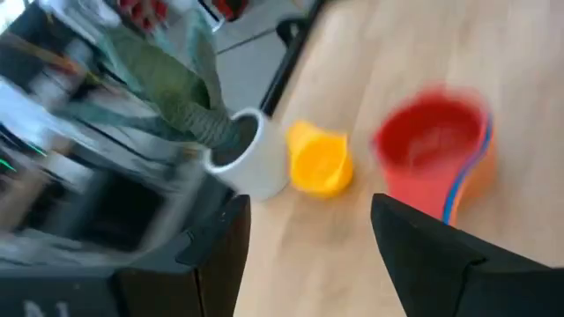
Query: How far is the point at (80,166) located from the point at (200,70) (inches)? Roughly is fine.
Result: 99 in
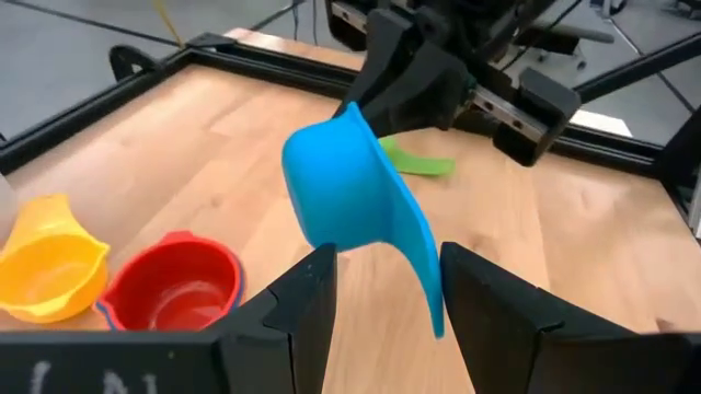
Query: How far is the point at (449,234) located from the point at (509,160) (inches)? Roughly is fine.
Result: 8 in
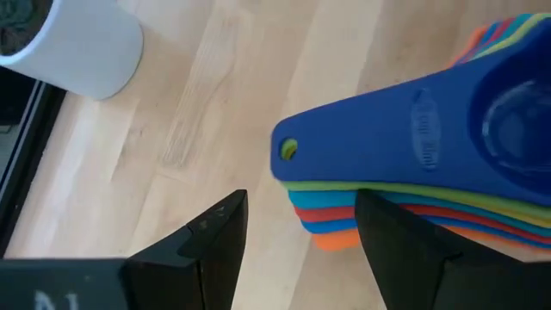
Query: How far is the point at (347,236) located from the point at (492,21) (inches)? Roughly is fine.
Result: 6 in
